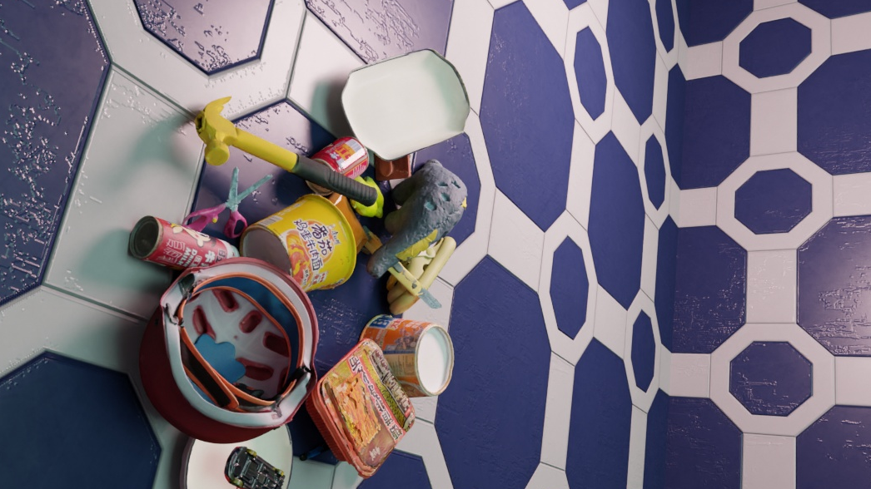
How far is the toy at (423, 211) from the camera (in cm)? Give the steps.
Edges: (367, 264), (465, 186)
Actual span parallel to the image plane: about 21.6 cm
Span in the image = sqrt((465 - 367)^2 + (264 - 186)^2) = 125 px
Focal length: about 760 px
Depth = focal length * actual span / span in the image = 760 * 21.6 / 125 = 131.3 cm
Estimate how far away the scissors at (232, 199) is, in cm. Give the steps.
Edges: (183, 224), (271, 174)
Actual span parallel to the image plane: about 13.2 cm
Span in the image = sqrt((271 - 183)^2 + (224 - 174)^2) = 101 px
Depth = focal length * actual span / span in the image = 760 * 13.2 / 101 = 99.3 cm
